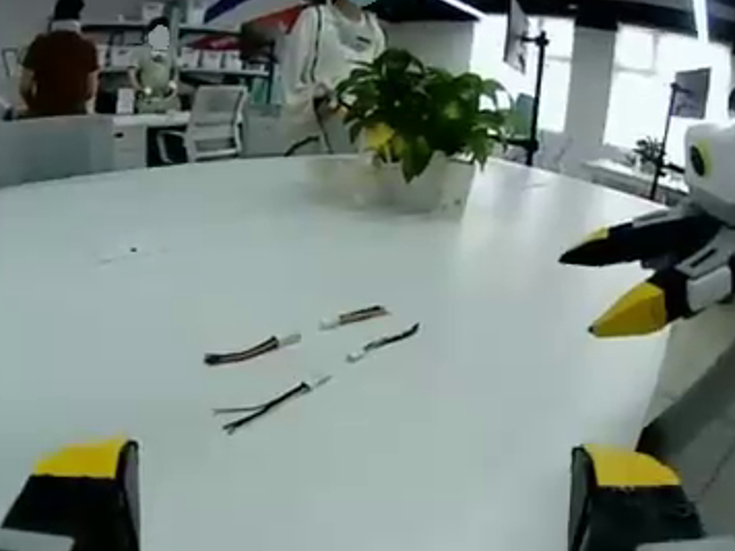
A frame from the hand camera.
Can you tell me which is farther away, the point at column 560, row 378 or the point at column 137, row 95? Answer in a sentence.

Between the point at column 137, row 95 and the point at column 560, row 378, the one that lies farther from the camera is the point at column 137, row 95.

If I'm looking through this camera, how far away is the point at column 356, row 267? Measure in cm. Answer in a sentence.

The distance from the camera to the point at column 356, row 267 is 56.7 cm.

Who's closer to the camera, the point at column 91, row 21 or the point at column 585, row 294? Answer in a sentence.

Between the point at column 585, row 294 and the point at column 91, row 21, the nearer to the camera turns out to be the point at column 585, row 294.

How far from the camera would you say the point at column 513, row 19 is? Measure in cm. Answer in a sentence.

The distance between the camera and the point at column 513, row 19 comes out to 178.6 cm.

